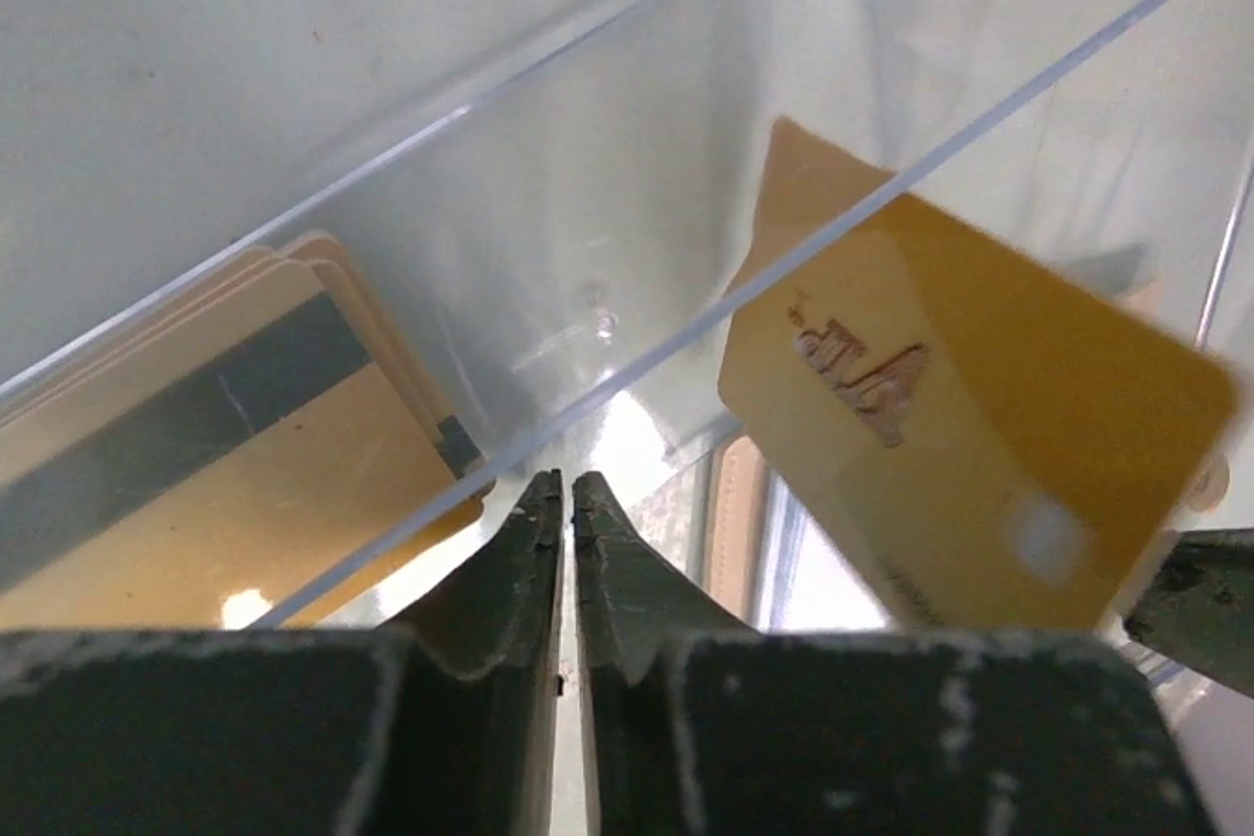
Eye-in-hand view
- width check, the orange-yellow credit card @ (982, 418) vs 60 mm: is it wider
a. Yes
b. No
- b
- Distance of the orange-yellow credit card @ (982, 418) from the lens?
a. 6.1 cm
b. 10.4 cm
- b
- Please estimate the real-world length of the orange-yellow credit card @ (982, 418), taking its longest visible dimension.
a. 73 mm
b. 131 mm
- a
